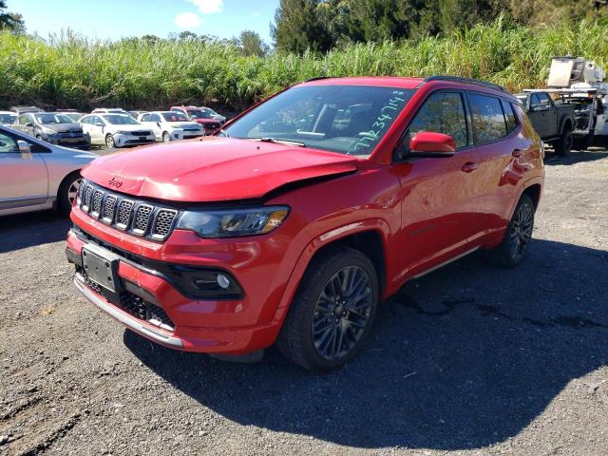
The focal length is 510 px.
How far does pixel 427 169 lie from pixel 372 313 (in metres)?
1.08

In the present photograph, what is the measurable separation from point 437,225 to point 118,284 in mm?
2227

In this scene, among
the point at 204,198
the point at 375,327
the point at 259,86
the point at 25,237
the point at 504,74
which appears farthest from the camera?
the point at 259,86

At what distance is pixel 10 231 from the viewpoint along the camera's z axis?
6492mm

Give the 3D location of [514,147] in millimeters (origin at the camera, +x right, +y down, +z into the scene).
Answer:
(1962, -748, 4719)

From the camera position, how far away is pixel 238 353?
275cm

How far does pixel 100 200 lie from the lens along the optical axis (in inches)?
122

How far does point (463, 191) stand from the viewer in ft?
13.0

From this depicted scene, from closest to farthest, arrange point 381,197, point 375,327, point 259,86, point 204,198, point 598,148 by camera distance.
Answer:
point 204,198 → point 381,197 → point 375,327 → point 598,148 → point 259,86

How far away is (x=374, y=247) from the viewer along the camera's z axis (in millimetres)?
3352

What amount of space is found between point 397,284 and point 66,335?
2.37 meters

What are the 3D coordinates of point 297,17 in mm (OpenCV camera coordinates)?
(-573, -19515, 46938)

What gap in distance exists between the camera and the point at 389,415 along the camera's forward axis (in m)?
2.80

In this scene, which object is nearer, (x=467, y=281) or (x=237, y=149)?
(x=237, y=149)

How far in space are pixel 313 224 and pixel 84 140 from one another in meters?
18.1

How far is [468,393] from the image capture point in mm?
3012

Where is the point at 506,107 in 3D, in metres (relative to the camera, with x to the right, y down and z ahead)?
(1.97, -1.17, 4.91)

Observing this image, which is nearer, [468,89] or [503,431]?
[503,431]

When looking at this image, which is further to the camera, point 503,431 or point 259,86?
point 259,86

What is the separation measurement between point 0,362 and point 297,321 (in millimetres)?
1974

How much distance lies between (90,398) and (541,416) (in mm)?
2538

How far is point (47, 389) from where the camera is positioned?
9.73ft

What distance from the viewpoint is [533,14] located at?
117 feet
